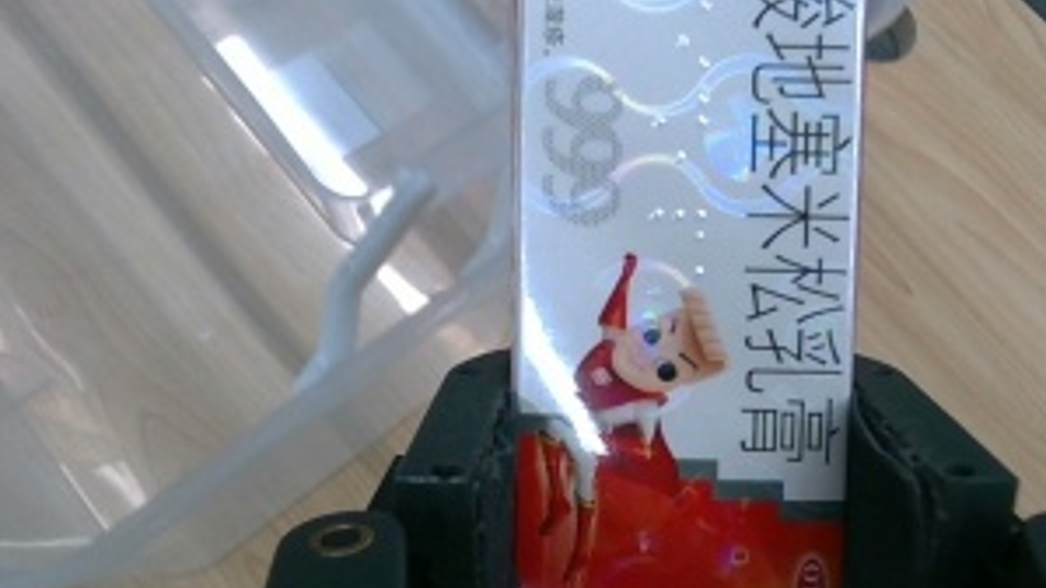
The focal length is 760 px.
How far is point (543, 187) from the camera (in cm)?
8.3
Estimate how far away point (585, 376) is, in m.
0.084
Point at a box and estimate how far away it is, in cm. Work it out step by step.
Location: (690, 40)
Endpoints: (520, 288), (852, 292)
Apparent span = sqrt((852 - 520)**2 + (292 - 288)**2) = 332 px
Physical span ~ 3.7 cm
Distance = focal length * physical span / apparent span = 760 * 3.7 / 332 = 8.5 cm
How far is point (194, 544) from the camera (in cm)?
27.4
